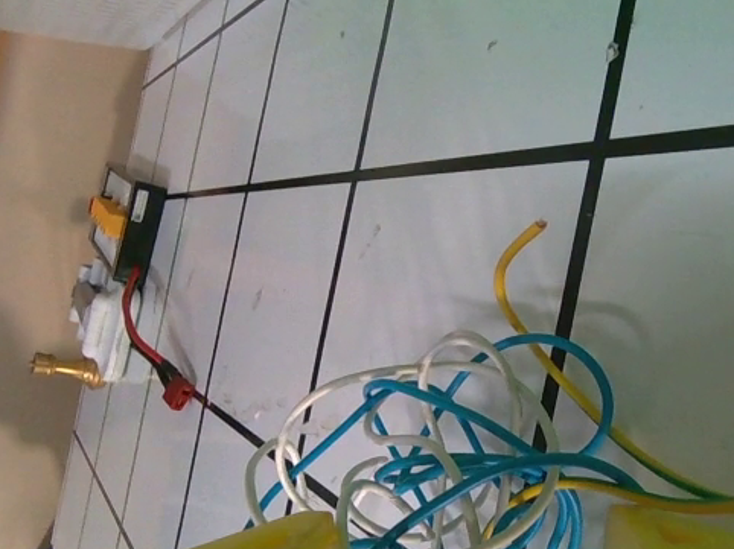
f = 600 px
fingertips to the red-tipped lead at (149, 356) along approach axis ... 20.4 cm
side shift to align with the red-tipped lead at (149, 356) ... left 16.4 cm
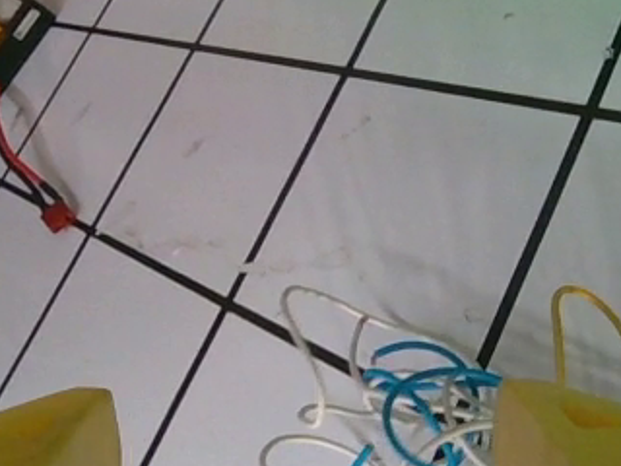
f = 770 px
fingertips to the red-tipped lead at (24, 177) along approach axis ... 26.9 cm
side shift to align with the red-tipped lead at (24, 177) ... left 13.4 cm
